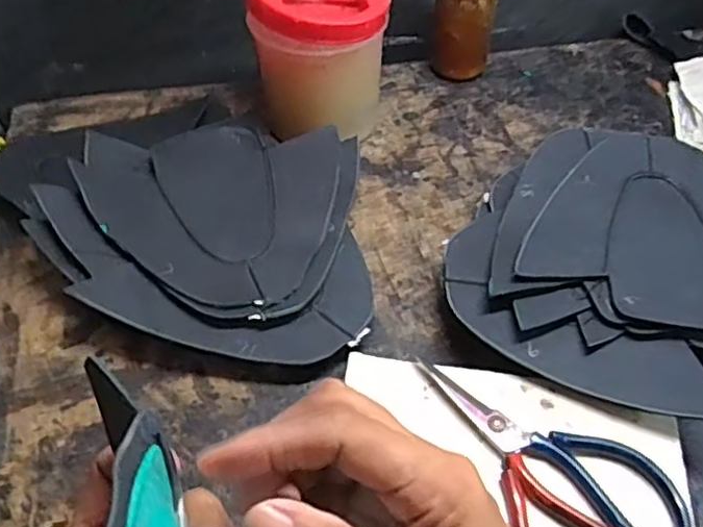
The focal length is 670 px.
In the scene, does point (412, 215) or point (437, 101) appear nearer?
point (412, 215)

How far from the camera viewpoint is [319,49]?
0.559 meters

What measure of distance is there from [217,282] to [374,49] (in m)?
0.264

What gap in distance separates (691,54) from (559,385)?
0.488 metres

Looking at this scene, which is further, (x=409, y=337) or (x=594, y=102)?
(x=594, y=102)

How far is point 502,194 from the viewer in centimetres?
56.4

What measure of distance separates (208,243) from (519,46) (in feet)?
1.606

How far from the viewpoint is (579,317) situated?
0.469 metres

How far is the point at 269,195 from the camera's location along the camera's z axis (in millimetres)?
559

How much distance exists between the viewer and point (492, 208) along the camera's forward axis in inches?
22.15

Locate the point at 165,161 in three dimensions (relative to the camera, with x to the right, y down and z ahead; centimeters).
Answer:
(-15.5, -8.4, 57.4)

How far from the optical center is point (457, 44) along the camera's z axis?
69.9cm

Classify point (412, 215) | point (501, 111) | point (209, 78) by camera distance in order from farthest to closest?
1. point (209, 78)
2. point (501, 111)
3. point (412, 215)

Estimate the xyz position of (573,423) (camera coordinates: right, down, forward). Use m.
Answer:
(0.147, 0.106, 0.438)

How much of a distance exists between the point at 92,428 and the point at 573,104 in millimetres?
549

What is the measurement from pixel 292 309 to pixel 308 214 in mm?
94

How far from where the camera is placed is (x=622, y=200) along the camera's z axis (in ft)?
1.709

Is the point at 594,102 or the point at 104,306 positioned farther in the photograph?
the point at 594,102

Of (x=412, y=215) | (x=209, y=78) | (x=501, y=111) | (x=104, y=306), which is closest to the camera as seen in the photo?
(x=104, y=306)

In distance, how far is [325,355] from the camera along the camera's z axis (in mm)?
479

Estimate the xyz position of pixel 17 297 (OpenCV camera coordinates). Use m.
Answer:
(-0.260, 0.027, 0.537)

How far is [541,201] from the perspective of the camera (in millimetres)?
525

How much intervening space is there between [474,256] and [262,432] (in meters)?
0.315
